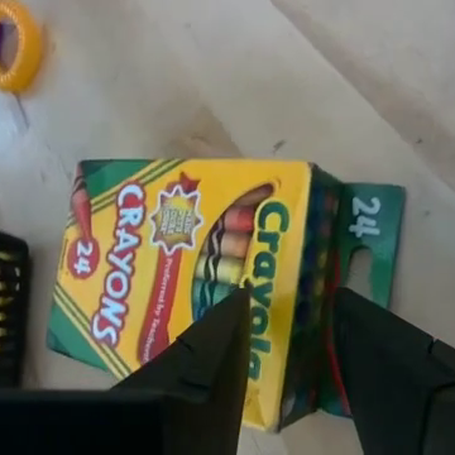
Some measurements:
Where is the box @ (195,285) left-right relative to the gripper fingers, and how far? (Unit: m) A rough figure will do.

The side offset from the fingertips to the box @ (195,285) works out to 0.03 m left.

